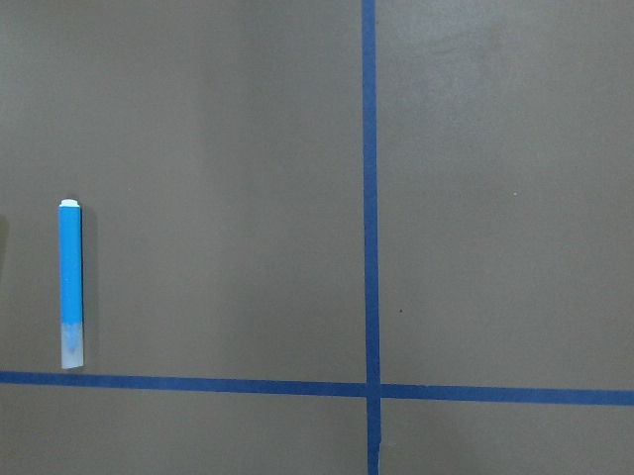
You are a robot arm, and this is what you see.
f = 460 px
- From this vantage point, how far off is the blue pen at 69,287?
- It's roughly 36.2 centimetres from the lens.
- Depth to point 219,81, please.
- That's 36.2 centimetres.
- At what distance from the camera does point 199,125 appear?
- Depth: 36.3 centimetres.
